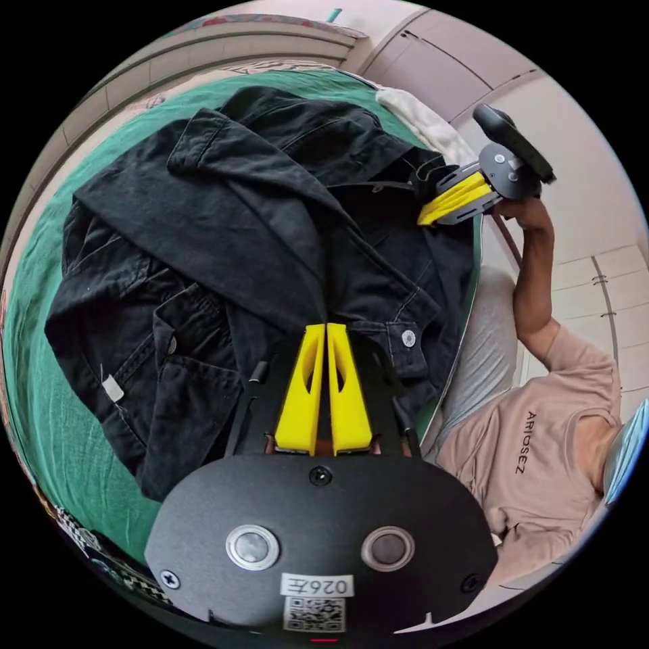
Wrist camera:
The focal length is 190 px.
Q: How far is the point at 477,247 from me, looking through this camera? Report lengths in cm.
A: 38.7
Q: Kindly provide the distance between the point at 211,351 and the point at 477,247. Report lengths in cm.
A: 61.4
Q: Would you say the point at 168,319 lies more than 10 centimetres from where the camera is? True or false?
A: true
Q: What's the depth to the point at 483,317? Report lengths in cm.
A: 36.9
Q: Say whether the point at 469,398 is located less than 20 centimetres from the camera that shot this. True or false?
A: false
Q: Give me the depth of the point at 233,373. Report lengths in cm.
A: 17.7
